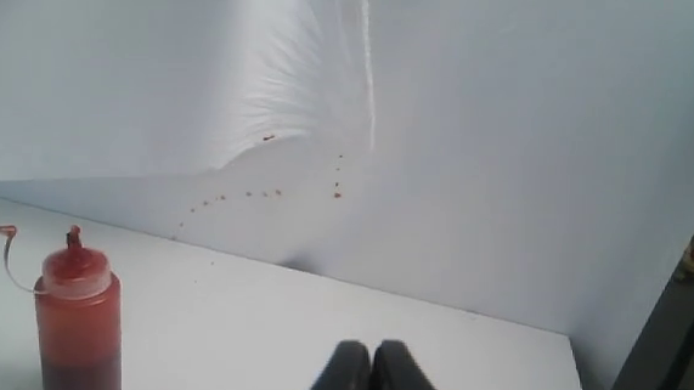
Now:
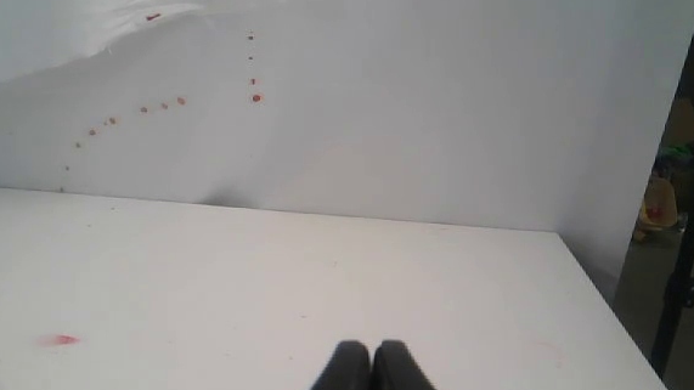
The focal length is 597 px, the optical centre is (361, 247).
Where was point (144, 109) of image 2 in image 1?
[248, 194]
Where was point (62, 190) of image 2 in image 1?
[175, 238]
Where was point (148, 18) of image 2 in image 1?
[265, 139]
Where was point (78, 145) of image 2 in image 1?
[193, 210]
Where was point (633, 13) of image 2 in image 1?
[657, 187]
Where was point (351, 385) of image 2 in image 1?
on the gripper
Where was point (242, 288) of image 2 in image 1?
[307, 363]
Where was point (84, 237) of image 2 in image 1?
[192, 294]
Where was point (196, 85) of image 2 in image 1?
[292, 182]
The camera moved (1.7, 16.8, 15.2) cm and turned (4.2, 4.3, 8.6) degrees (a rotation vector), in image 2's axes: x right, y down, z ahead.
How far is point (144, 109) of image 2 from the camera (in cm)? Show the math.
Match in image 1: (248, 194)
Lens distortion: small
With the camera's turn undone = (248, 194) rotated by (-4.2, -4.3, -8.6) degrees = (198, 258)
Parallax in y = 258 − 109 = 149 px
Pixels from centre = 258 − 247 = 11 px
Depth = (focal length × move down − pixels from centre × move ahead) ÷ parallax = (597 × 16.8 − 11 × 15.2) ÷ 149 = (10029.6 − 167.2) ÷ 149 = 9862.4 ÷ 149 = 66.2 cm
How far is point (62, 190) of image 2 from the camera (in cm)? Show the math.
Match in image 1: (175, 238)
Lens distortion: small
With the camera's turn undone = (175, 238) rotated by (-4.2, -4.3, -8.6) degrees = (128, 314)
Parallax in y = 314 − 190 = 124 px
Pixels from centre = 314 − 247 = 67 px
Depth = (focal length × move down − pixels from centre × move ahead) ÷ parallax = (597 × 16.8 − 67 × 15.2) ÷ 124 = (10029.6 − 1018.4) ÷ 124 = 9011.2 ÷ 124 = 72.7 cm
